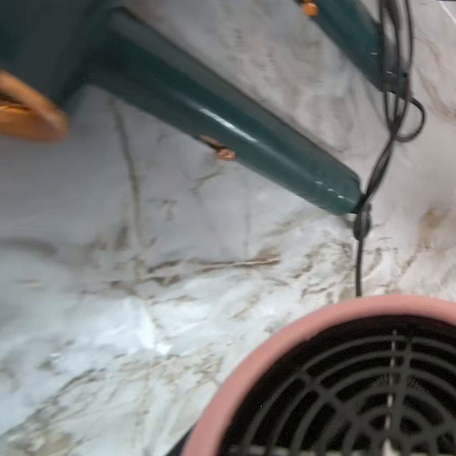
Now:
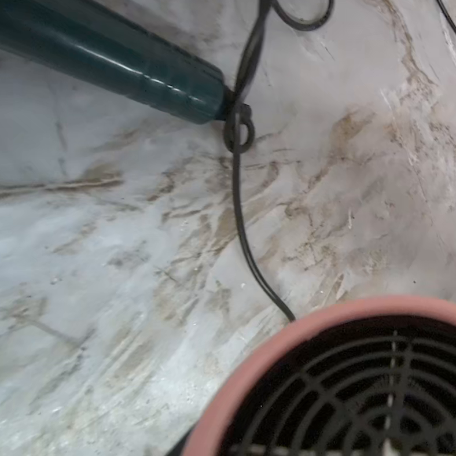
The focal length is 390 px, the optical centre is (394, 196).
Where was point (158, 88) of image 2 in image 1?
[321, 188]
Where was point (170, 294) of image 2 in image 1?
hidden
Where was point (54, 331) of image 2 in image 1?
hidden
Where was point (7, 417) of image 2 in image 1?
out of view
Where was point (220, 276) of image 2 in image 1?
hidden
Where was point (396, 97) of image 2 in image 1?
out of view
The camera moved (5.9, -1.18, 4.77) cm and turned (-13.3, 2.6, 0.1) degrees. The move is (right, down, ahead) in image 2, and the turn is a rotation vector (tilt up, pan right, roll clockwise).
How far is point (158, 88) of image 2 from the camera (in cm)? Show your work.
Match in image 1: (321, 188)
Lens distortion: small, but non-square pixels can throw off triangulation
Depth by eye ≈ 19.4 cm
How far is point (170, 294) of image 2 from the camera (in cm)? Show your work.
Match in image 1: hidden, so can't triangulate
Depth by eye ≈ 23.4 cm
